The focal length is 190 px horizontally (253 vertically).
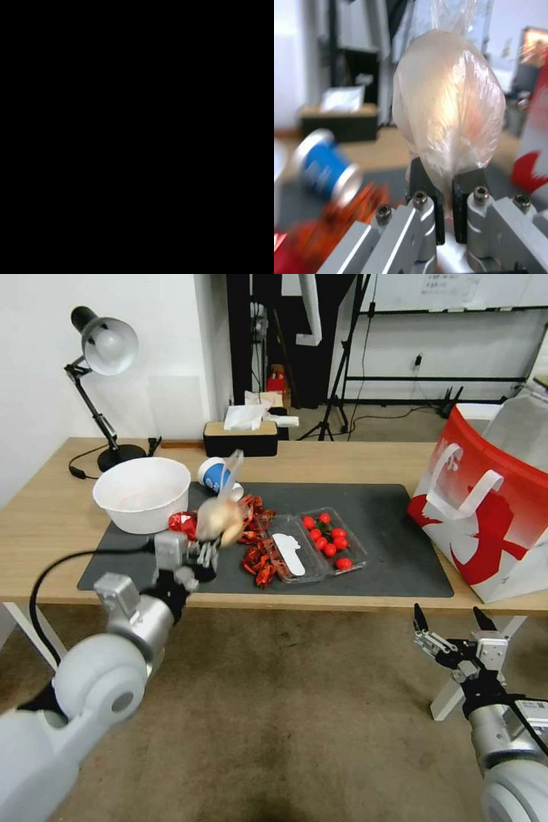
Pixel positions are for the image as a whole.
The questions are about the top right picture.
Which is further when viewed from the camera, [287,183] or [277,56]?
[277,56]

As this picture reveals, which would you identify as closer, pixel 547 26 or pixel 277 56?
pixel 277 56

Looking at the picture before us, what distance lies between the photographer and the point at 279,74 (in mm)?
555

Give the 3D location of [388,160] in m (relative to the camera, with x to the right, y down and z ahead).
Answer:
(-0.067, 0.053, 0.572)

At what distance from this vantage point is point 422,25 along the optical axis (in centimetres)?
250.9

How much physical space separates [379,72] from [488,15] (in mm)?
1782

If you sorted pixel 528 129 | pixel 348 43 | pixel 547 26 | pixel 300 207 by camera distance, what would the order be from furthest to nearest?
pixel 547 26
pixel 348 43
pixel 528 129
pixel 300 207

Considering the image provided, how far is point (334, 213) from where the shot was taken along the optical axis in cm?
34.1

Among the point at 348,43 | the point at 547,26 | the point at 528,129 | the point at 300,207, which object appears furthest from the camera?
the point at 547,26

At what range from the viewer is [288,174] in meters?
0.464

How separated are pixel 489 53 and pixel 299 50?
3032 mm

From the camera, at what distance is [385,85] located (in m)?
2.729

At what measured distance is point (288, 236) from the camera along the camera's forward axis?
29.7 cm

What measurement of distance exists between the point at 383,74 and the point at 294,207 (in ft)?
7.986

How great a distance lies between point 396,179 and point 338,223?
7.43 inches

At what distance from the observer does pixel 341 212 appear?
1.140ft

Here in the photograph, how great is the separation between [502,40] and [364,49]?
2191mm

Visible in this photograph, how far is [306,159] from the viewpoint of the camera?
1.269ft

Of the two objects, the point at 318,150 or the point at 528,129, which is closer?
the point at 318,150

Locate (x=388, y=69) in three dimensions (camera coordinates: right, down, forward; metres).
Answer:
(-0.305, -0.706, 2.665)

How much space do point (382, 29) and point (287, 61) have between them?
66.8cm

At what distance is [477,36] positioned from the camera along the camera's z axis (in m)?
2.838

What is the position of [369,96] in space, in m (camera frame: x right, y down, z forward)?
(-0.584, -0.428, 2.727)
